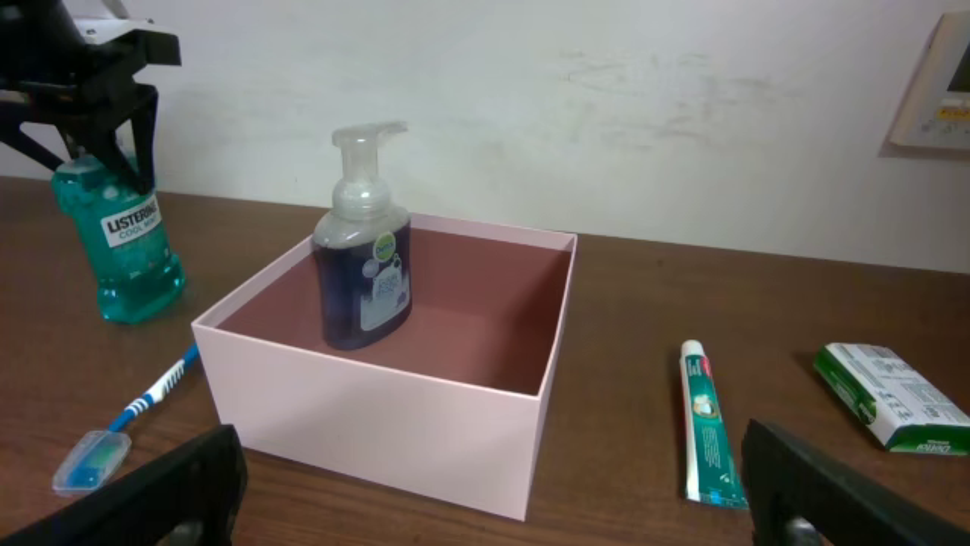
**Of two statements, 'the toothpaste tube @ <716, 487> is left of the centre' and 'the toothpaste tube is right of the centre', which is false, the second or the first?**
the first

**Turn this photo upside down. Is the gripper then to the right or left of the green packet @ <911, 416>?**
right

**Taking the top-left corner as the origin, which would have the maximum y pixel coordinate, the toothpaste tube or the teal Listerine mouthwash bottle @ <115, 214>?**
the toothpaste tube

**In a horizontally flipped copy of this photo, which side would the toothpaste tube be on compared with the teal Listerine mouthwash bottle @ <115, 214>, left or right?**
left

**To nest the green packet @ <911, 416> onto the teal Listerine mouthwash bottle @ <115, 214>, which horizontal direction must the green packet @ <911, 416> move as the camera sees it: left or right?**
left

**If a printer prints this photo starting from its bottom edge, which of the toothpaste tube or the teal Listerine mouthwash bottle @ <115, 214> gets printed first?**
the toothpaste tube

